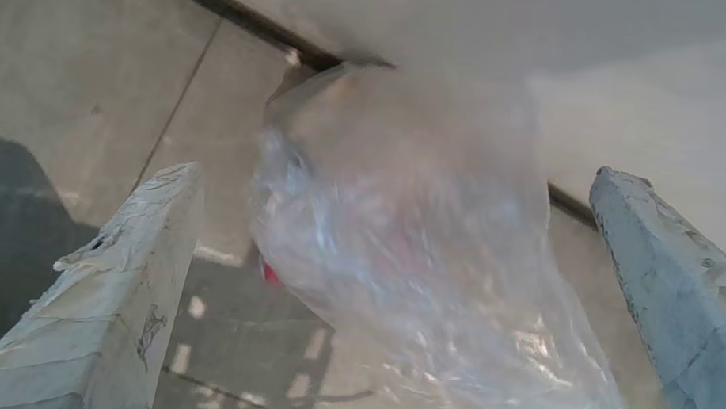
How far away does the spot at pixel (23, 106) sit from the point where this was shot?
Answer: I'd estimate 20 inches.
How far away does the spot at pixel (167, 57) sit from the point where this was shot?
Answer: I'd estimate 21 inches.
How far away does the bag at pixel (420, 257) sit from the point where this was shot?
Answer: I'd estimate 13 inches.
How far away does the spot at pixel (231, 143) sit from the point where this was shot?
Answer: I'd estimate 22 inches.
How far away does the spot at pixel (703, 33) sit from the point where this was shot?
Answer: I'd estimate 8 inches.
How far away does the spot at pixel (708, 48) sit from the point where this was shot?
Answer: I'd estimate 8 inches.
